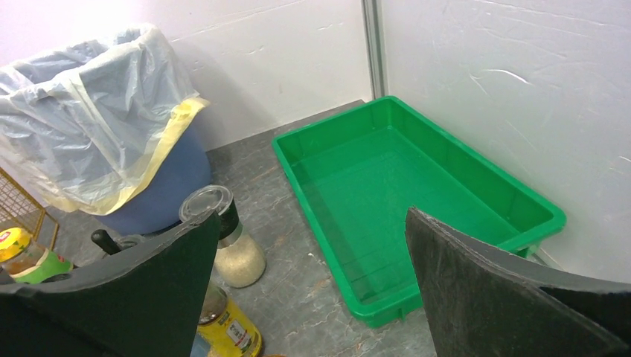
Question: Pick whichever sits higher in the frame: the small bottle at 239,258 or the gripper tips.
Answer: In the frame, the gripper tips appear higher than the small bottle at 239,258.

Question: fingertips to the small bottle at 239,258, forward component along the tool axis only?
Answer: The small bottle at 239,258: 9.7 centimeters.

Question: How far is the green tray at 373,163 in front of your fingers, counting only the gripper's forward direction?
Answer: Close to 29.2 centimeters.

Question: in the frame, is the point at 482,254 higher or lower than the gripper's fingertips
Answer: In the frame, the point at 482,254 appears lower than the gripper's fingertips.

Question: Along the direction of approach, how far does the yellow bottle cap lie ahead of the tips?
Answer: About 6.3 centimeters, forward only.

